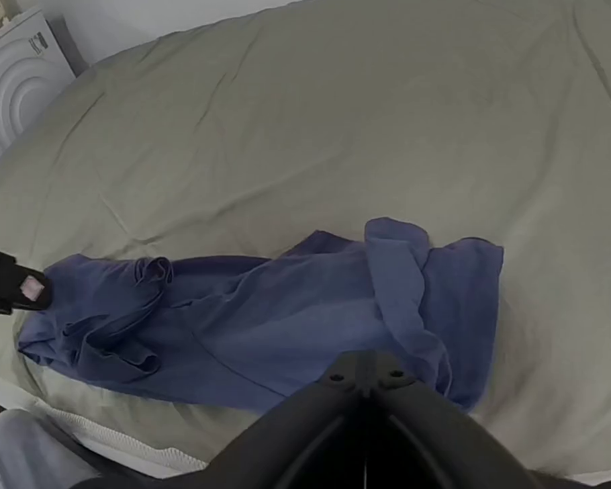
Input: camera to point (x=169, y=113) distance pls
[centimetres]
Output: 65.0 cm
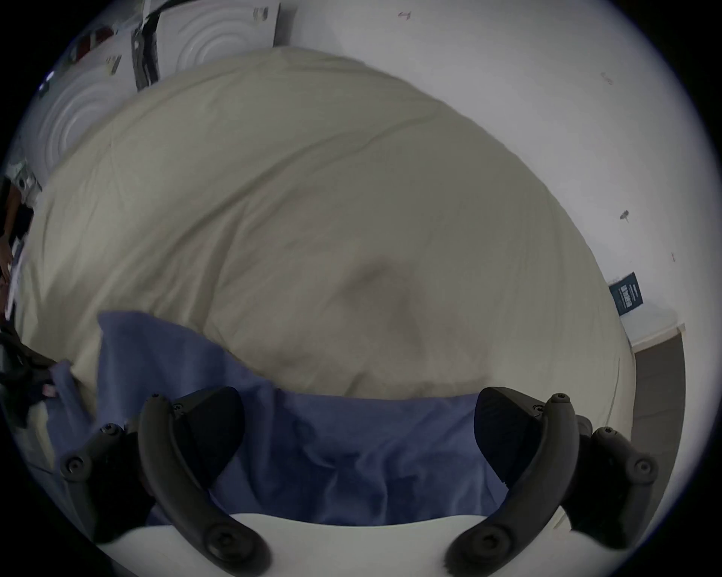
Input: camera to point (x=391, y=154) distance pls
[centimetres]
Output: 20.0 cm
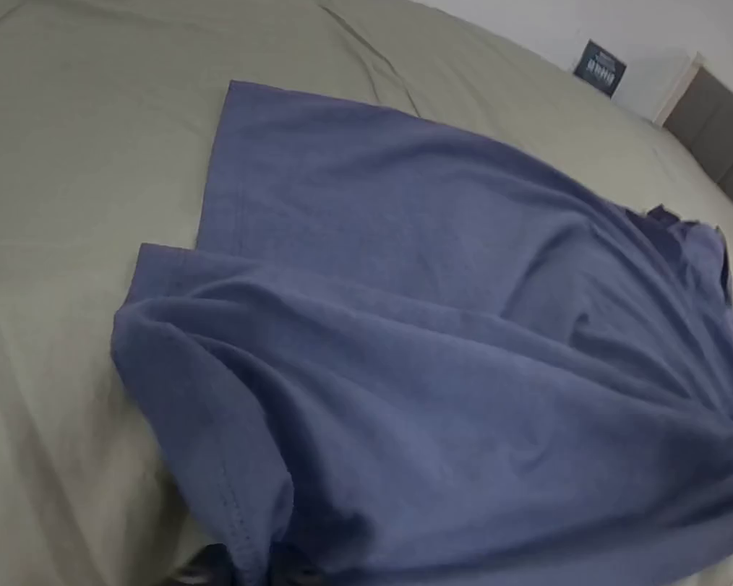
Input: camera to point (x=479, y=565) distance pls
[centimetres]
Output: 13.4 cm
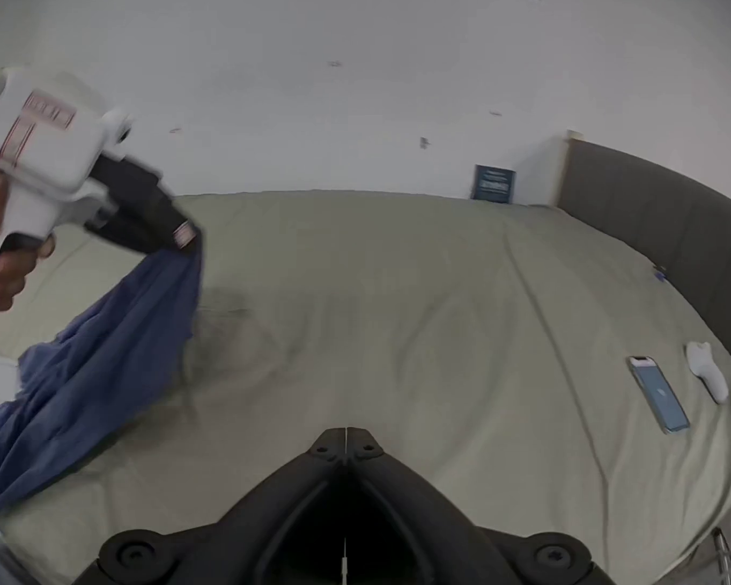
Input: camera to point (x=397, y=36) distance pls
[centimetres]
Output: 83.0 cm
